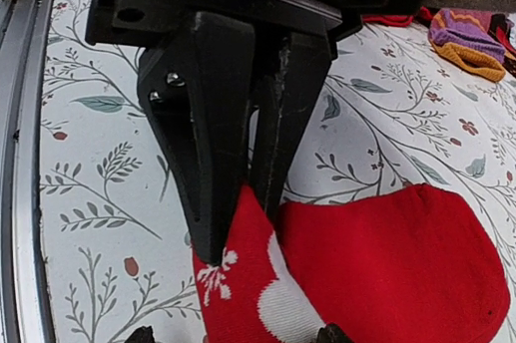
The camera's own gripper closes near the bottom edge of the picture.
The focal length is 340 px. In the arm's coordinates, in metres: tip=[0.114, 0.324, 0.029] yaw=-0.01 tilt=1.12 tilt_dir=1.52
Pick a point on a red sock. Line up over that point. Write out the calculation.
Red sock: at (262, 322)
Where the gripper would land: (236, 342)
Error right in the image ≈ 0.007 m
Error up in the image ≈ 0.004 m
Image right, in the arm's axes = (cos(yaw), sin(yaw)) = (cos(-0.01), sin(-0.01)) = (1.000, -0.010)
Image up, in the arm's axes = (-sin(yaw), cos(yaw)) = (0.010, 1.000)
Move = error right * image right + error up * image up = 0.007 * (1.000, -0.010) + 0.004 * (0.010, 1.000) = (0.007, 0.004) m
Target = tip + move = (0.114, 0.324) + (0.007, 0.004) = (0.121, 0.328) m
Length of the move = sqrt(0.007^2 + 0.004^2) = 0.008 m
Lined up already (within 0.02 m)? 0.008 < 0.02, so yes
